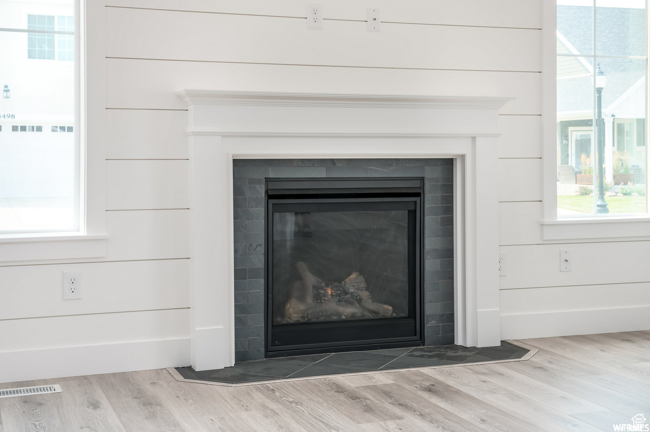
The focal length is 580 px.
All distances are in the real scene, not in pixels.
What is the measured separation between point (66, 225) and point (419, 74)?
73.8 inches

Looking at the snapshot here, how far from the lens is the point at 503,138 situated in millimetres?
3127

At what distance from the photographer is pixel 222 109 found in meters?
2.67

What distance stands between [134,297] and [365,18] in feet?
5.80

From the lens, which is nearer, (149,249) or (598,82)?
(149,249)

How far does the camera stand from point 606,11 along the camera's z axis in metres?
3.34

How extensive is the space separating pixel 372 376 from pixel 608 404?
0.93m

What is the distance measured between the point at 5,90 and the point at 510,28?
2.52 m

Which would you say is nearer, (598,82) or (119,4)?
(119,4)

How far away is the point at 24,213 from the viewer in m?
2.63

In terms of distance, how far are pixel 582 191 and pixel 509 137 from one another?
0.59 meters

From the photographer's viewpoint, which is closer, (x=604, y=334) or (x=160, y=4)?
(x=160, y=4)

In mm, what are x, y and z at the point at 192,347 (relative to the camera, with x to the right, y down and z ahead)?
(-623, 621, 2742)

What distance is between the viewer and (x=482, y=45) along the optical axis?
3.09 metres

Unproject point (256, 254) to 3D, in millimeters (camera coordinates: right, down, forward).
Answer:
(-331, 186, 2820)

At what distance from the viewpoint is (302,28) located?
9.35 ft

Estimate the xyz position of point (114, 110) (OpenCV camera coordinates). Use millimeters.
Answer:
(-952, -477, 2631)

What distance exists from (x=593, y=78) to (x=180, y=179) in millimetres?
2365

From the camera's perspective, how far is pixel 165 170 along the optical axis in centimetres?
271

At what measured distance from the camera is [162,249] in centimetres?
273

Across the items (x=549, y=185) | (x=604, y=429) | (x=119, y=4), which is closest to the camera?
(x=604, y=429)

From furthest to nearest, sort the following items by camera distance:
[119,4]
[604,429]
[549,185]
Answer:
[549,185] > [119,4] > [604,429]

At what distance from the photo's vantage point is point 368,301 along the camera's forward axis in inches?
121
